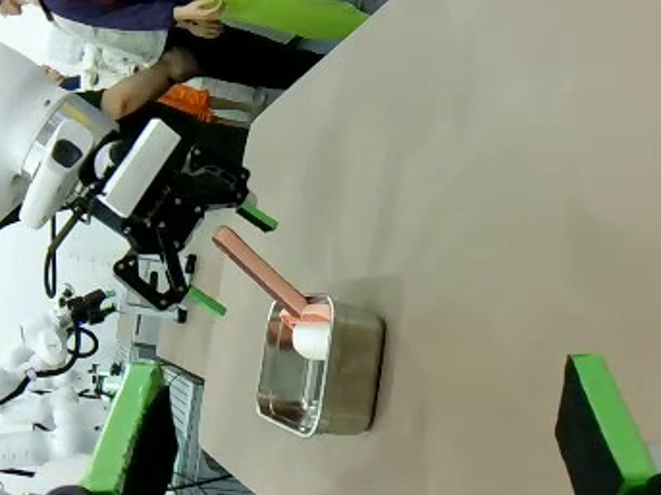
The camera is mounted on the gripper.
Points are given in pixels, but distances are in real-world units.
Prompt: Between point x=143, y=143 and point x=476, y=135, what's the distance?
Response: 256mm

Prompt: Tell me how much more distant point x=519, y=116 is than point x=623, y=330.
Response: 133mm

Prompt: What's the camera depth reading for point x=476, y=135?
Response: 536mm

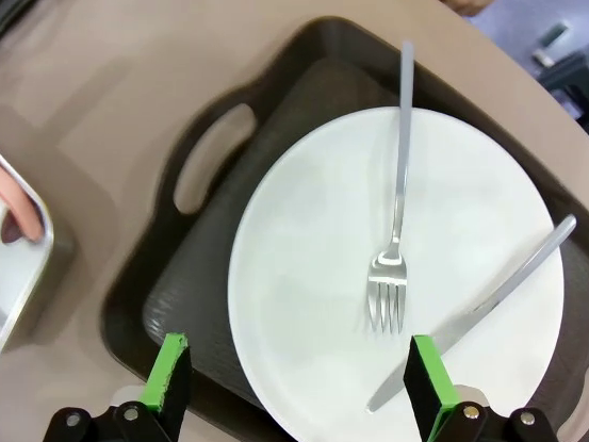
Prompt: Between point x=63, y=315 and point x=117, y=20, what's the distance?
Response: 242mm

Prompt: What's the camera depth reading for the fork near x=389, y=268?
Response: 262mm

